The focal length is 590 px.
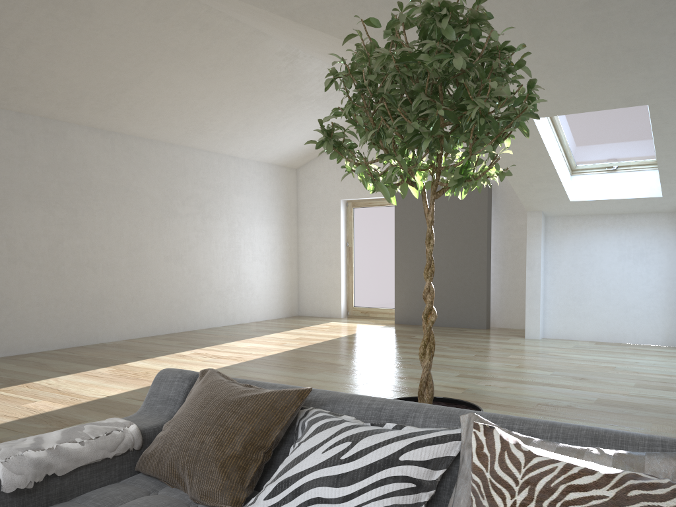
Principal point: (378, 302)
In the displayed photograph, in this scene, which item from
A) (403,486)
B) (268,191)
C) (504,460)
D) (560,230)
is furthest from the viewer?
(268,191)

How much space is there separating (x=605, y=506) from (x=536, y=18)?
14.5ft

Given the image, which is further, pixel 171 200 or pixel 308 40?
pixel 171 200

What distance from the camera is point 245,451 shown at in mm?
1686

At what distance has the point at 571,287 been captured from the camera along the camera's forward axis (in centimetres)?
782

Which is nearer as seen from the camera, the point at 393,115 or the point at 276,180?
the point at 393,115

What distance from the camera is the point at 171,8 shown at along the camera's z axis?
231 inches

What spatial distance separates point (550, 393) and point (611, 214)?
3.64 metres

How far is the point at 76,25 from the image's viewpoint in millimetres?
5666

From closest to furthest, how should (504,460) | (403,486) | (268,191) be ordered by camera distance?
1. (504,460)
2. (403,486)
3. (268,191)

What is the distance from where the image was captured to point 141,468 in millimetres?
1883

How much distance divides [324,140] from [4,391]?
4342mm

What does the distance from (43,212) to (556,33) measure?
5960 millimetres

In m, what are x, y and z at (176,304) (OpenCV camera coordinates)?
(-3.00, 0.04, 8.70)

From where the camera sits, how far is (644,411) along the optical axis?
13.8 feet

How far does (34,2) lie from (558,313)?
6745 millimetres

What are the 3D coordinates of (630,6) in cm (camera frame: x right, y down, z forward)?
(184, -216, 429)

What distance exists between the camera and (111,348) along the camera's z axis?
7.19m

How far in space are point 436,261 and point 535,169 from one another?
287 cm

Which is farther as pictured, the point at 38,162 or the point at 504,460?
the point at 38,162

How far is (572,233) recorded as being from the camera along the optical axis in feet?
25.5

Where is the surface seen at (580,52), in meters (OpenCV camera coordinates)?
(1.67, -2.06, 4.83)

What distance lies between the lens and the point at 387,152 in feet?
6.61
